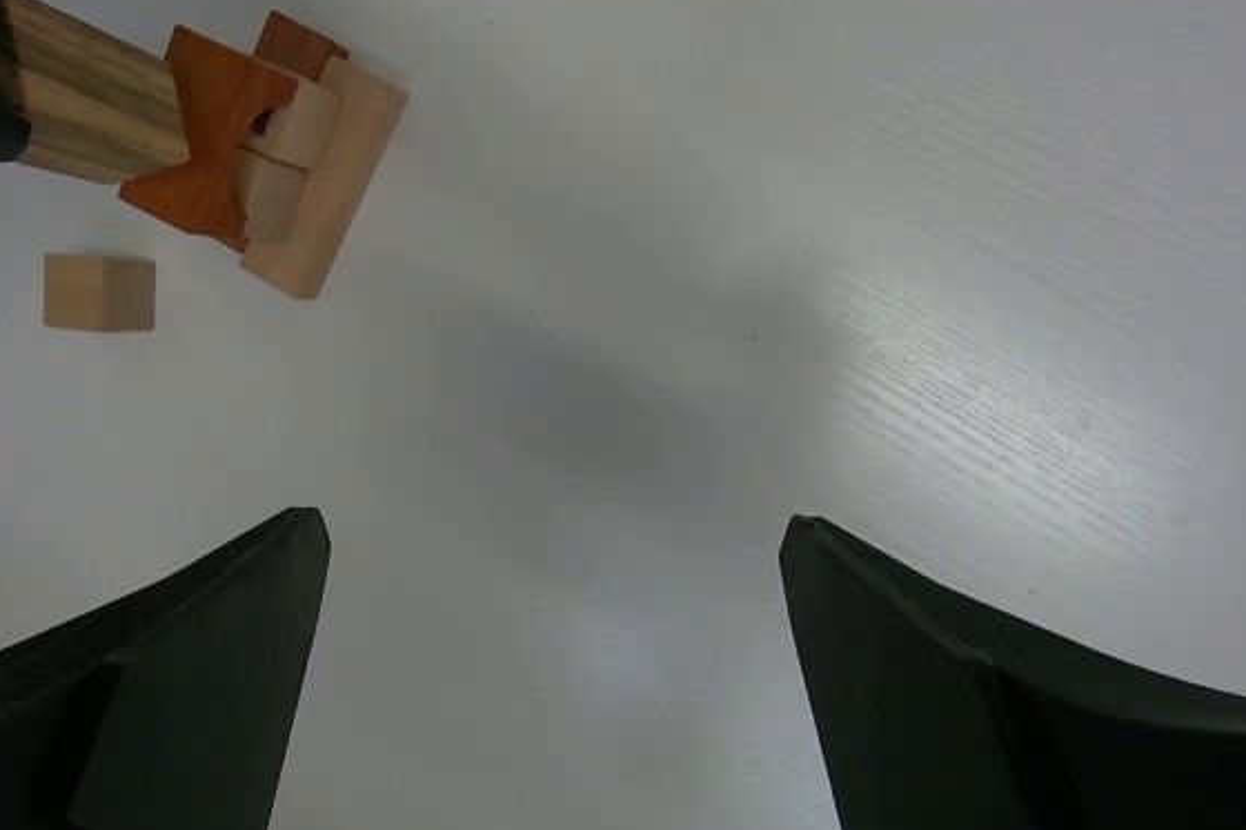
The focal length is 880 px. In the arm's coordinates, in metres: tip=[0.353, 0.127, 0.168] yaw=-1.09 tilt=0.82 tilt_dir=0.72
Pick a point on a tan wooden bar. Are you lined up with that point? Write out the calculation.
Tan wooden bar: pixel (78, 87)
Spot straight below the gripper: (671, 434)
Error right in the image ≈ -0.128 m
Error up in the image ≈ 0.096 m
Image right, in the arm's axes = (cos(yaw), sin(yaw)) = (cos(-1.09), sin(-1.09)) = (0.462, -0.887)
Image up, in the arm's axes = (-sin(yaw), cos(yaw)) = (0.887, 0.462)
Move = error right × image right + error up × image up = -0.128 × (0.462, -0.887) + 0.096 × (0.887, 0.462) = (0.026, 0.158) m
Goal = tip + move = (0.353, 0.127) + (0.026, 0.158) = (0.379, 0.285) m
Length of the move = √(0.026² + 0.158²) = 0.160 m
Lined up (within 0.02 m)? 0.160 ≥ 0.02, so no
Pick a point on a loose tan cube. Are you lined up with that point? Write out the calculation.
Loose tan cube: pixel (99, 292)
Spot straight below the gripper: (671, 434)
Error right in the image ≈ -0.222 m
Error up in the image ≈ 0.055 m
Image right, in the arm's axes = (cos(yaw), sin(yaw)) = (cos(-1.09), sin(-1.09)) = (0.462, -0.887)
Image up, in the arm's axes = (-sin(yaw), cos(yaw)) = (0.887, 0.462)
Move = error right × image right + error up × image up = -0.222 × (0.462, -0.887) + 0.055 × (0.887, 0.462) = (-0.054, 0.222) m
Goal = tip + move = (0.353, 0.127) + (-0.054, 0.222) = (0.299, 0.349) m
Length of the move = √((-0.054)² + 0.222²) = 0.228 m
Lined up (within 0.02 m)? 0.228 ≥ 0.02, so no
